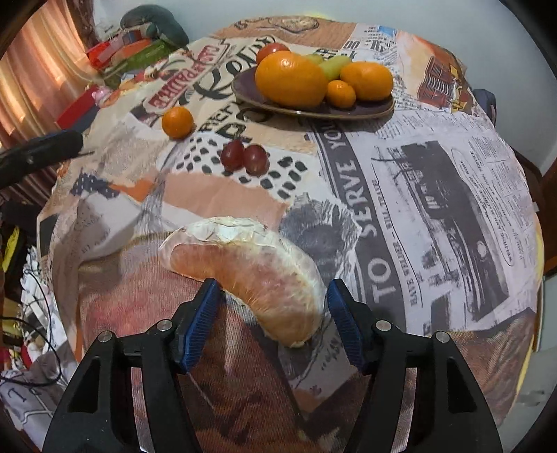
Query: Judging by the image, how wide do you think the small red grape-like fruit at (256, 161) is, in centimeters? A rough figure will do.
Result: I'd put it at 2 cm.
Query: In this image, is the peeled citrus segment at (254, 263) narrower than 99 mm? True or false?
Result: true
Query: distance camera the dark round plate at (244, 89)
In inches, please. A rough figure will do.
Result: Somewhere near 8 in.
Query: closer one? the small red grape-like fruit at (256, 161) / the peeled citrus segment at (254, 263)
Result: Closer: the peeled citrus segment
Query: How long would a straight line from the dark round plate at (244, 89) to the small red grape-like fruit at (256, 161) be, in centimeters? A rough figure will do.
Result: approx 12 cm
